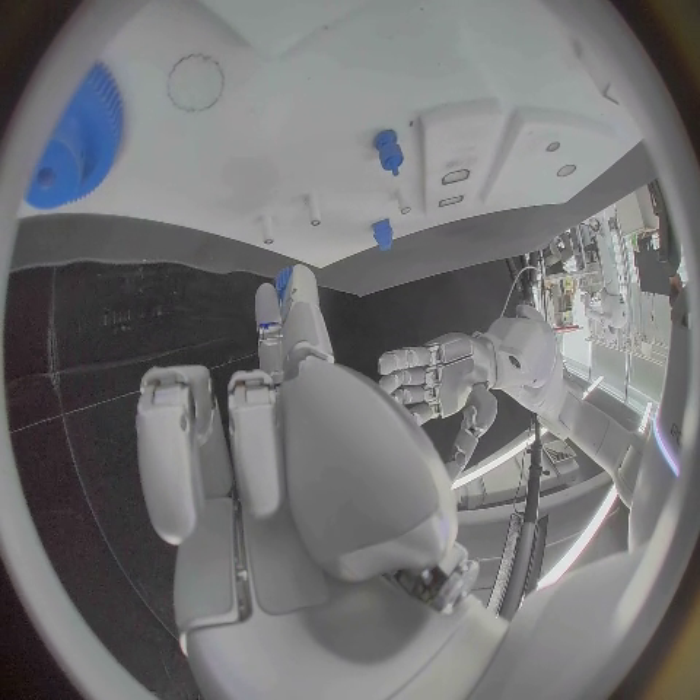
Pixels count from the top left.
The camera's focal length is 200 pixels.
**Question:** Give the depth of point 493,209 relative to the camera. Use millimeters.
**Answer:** about 166 millimeters

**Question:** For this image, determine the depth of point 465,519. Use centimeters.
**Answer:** about 234.9 centimeters

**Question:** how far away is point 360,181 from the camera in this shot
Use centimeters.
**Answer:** about 12.0 centimeters

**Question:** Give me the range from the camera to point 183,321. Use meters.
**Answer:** about 0.467 meters

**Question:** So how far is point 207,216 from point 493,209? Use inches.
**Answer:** about 11.0 inches

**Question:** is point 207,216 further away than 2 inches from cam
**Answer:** yes

